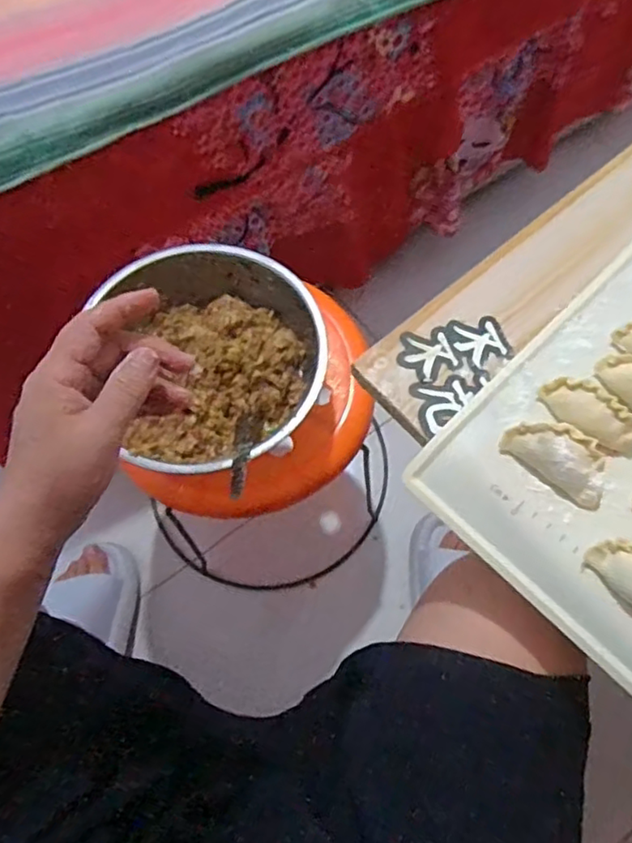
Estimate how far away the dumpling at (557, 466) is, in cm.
36.3
